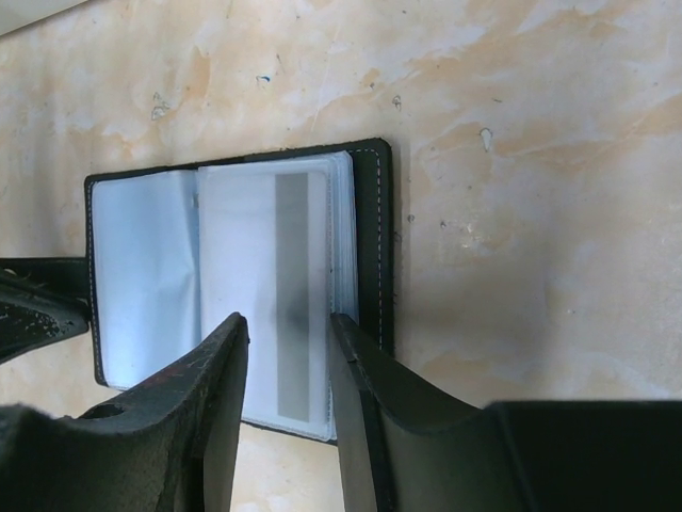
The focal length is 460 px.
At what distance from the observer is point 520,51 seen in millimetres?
131

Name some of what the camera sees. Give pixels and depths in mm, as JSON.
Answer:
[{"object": "pale credit card", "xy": [271, 244], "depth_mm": 162}, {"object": "card holder", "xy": [372, 244], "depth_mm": 148}]

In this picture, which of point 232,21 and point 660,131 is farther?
point 232,21

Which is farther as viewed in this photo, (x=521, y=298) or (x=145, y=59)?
(x=145, y=59)

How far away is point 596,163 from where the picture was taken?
125 mm

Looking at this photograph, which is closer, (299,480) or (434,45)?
(434,45)

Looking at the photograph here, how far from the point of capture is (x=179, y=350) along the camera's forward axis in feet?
0.616

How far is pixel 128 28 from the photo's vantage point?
0.661 ft

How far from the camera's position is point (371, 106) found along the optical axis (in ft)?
0.498

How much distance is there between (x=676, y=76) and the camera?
0.116 meters

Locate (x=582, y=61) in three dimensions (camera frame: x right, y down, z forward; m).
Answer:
(0.062, -0.051, 0.125)

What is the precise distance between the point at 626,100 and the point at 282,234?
104mm

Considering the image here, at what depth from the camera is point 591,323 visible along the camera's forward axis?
5.03 inches

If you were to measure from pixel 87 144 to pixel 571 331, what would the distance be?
0.731ft

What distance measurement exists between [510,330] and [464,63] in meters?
0.079

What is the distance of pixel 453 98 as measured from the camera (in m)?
0.140

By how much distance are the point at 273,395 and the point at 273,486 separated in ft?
0.146

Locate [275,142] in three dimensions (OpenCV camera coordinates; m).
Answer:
(-0.025, -0.042, 0.169)
